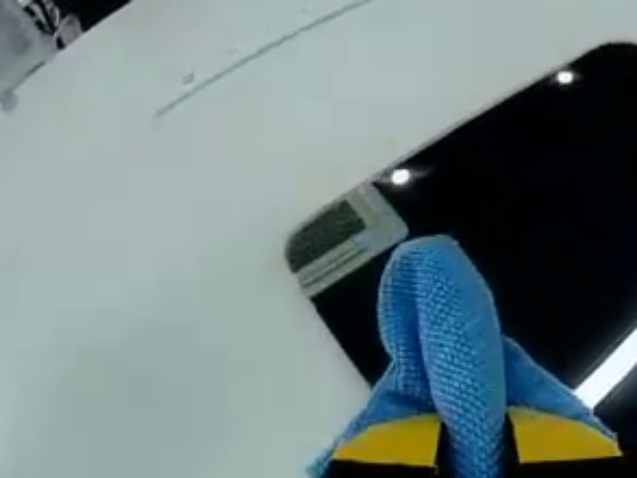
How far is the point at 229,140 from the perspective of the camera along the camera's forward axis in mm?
283

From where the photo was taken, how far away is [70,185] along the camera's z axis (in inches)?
13.51

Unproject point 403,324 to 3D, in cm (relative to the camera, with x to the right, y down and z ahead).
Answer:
(2.4, 2.5, 13.1)

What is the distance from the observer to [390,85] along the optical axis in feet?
0.848

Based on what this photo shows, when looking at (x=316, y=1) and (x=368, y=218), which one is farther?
(x=316, y=1)

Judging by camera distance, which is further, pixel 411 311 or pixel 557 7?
pixel 557 7

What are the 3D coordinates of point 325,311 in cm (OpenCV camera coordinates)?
(0.2, 2.7, 17.2)

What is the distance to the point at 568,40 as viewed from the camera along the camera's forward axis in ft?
0.764

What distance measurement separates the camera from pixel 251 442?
0.156 meters

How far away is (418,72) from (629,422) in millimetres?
222

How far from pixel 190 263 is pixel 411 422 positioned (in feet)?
0.505

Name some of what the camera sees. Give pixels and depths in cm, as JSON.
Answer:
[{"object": "white round table", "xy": [133, 270], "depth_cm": 24.0}]

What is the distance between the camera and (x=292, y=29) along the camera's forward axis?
363 mm

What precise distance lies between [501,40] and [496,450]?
25.3 cm

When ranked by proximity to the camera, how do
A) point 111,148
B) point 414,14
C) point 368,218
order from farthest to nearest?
point 111,148, point 414,14, point 368,218

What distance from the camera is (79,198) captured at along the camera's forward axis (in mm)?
320

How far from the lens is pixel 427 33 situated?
286 mm

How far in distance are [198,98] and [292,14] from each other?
5.00 inches
